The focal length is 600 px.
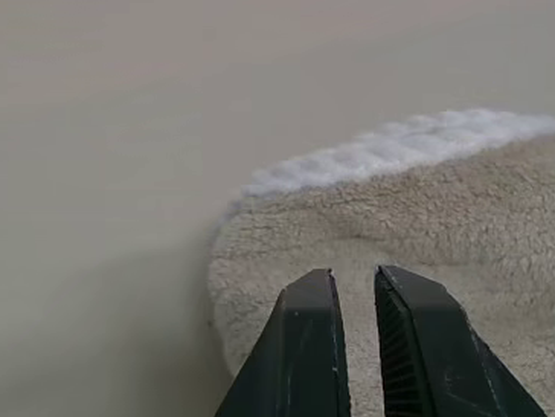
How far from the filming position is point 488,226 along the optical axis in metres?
0.17

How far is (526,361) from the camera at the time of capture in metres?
0.15

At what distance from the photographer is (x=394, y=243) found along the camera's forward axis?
0.562 ft

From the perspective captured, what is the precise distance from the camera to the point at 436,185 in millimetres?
177

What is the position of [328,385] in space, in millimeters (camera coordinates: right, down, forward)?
(6, 20, 65)

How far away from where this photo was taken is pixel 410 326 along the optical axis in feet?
0.24

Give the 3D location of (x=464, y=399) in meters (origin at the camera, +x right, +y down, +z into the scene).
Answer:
(0.020, 0.021, 0.063)

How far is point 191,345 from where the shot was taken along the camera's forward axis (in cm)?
18.3

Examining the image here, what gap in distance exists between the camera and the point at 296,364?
0.07m

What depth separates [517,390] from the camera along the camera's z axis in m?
0.07

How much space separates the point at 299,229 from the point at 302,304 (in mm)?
102

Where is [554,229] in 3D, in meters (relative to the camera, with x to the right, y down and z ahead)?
(0.078, 0.006, 0.167)

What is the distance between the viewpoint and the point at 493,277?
0.539 feet

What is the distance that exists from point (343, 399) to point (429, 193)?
0.12 m
